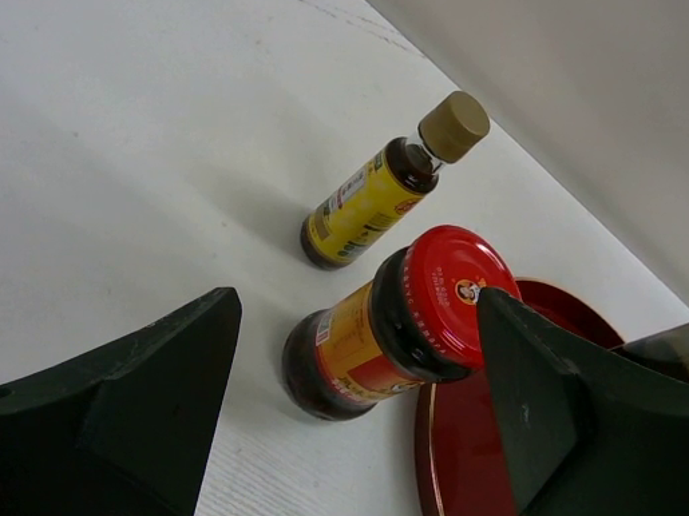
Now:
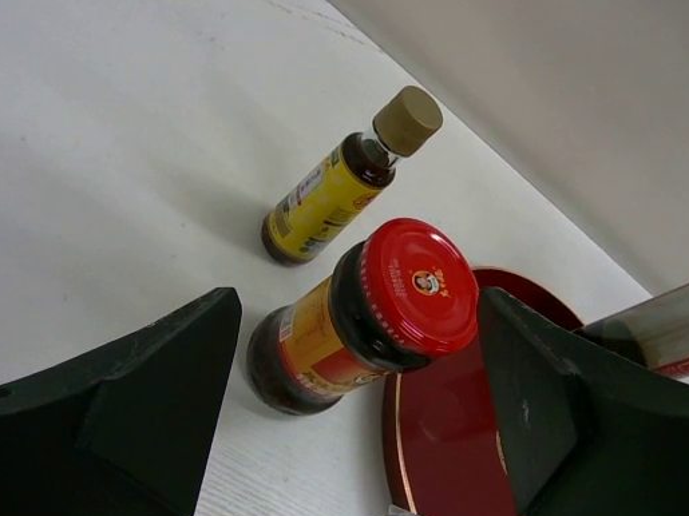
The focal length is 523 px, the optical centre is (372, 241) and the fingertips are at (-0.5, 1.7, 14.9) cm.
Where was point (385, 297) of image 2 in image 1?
[428, 305]
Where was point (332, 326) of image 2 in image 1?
[371, 332]
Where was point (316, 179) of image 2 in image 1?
[358, 183]
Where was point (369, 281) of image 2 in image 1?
[412, 288]
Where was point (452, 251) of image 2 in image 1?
[496, 261]
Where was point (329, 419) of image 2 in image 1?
[363, 426]
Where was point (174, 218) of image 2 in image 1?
[216, 217]
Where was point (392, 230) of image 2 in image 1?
[437, 237]
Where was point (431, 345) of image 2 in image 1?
[472, 356]
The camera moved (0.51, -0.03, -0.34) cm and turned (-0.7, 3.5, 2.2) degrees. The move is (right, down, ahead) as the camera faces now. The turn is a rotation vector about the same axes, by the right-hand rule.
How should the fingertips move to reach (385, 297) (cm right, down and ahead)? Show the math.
In image 1: (428, 305)
Lens distortion: small
Without the rotation = (428, 305) rotated by (0.7, -3.5, -2.2) degrees = (398, 297)
Shift in x = 398 - 385 = 13 px
Pixels from centre = 398 - 372 = 26 px
Depth = (focal length · move right - pixels from centre · move ahead) / shift = (523 · 0.51 - 26 · (-0.34)) / 13 = (266.73 - (-8.84)) / 13 = 275.57 / 13 = 21.2 cm
Right of the camera = (x - centre x) · depth / focal length = (385 - 372) · 21.2 / 523 = 0.5 cm
Down from the camera = (y - centre y) · depth / focal length = (297 - 241) · 21.2 / 523 = 2.3 cm
From the fingertips = (right, down, depth) - fingertips = (0.5, 2.3, 21.2) - (-0.5, 1.7, 14.9) = (1.0, 0.6, 6.3) cm
If I closed now, would that point be between the fingertips? no
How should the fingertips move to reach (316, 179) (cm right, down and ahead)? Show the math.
In image 1: (358, 183)
Lens distortion: small
Without the rotation = (358, 183) rotated by (0.7, -3.5, -2.2) degrees = (324, 177)
Shift in x = 324 - 316 = 8 px, too small to triangulate
Depth ≈ 30.9 cm
Right of the camera = (x - centre x) · depth / focal length = (316 - 372) · 30.9 / 523 = -3.3 cm
Down from the camera = (y - centre y) · depth / focal length = (179 - 241) · 30.9 / 523 = -3.7 cm
From the fingertips = (right, down, depth) - fingertips = (-3.3, -3.7, 30.9) - (-0.5, 1.7, 14.9) = (-2.8, -5.4, 16.0) cm
If I closed now, would that point be between the fingertips? no
